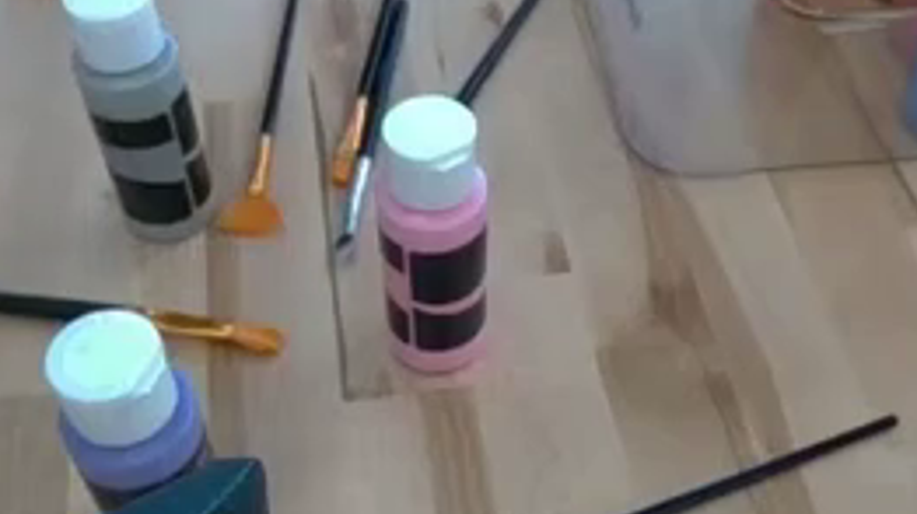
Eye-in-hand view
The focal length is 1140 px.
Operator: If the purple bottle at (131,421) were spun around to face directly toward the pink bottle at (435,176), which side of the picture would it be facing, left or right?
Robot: Right
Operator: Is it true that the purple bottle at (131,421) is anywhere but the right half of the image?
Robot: Yes
